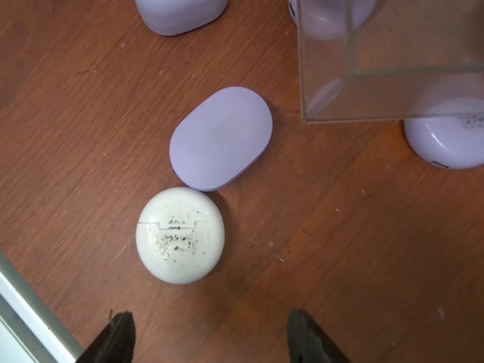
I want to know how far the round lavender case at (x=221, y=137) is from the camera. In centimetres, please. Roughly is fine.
13 centimetres.
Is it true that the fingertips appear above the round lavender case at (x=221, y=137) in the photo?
No.
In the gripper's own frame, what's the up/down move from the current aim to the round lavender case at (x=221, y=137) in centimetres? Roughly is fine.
Up: 5 centimetres.
